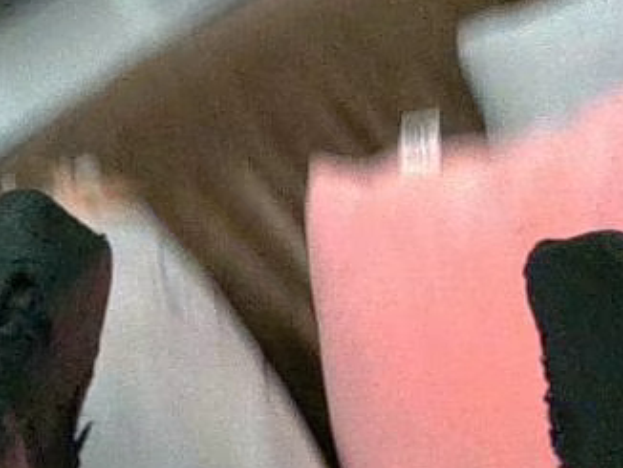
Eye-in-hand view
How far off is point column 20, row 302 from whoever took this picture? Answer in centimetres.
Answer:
about 7.1 cm
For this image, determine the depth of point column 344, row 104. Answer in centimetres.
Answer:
about 58.0 cm
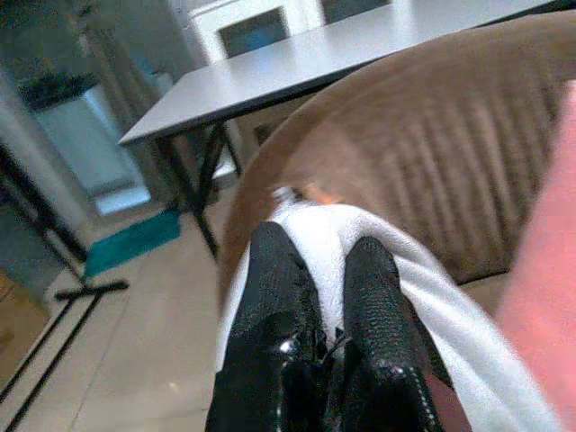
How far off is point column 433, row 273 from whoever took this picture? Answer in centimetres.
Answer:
about 11.5 cm
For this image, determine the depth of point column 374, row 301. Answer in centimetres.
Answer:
about 6.5 cm
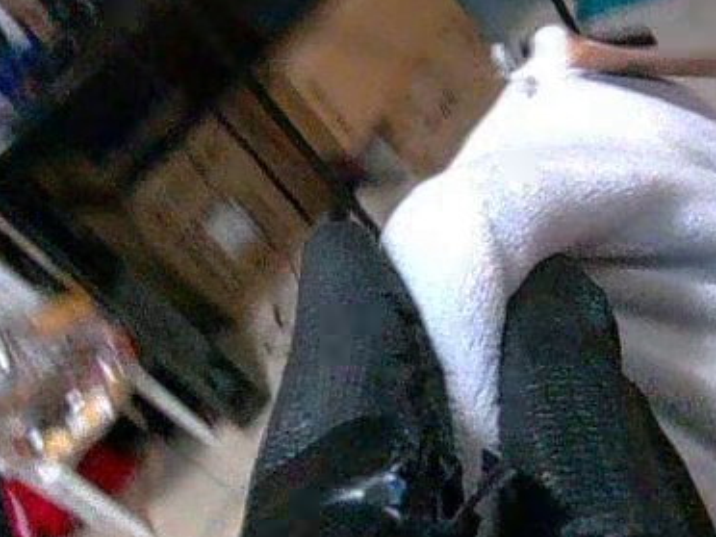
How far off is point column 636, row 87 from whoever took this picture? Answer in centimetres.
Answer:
about 15.5 cm
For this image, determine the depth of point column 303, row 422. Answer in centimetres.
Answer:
about 6.4 cm
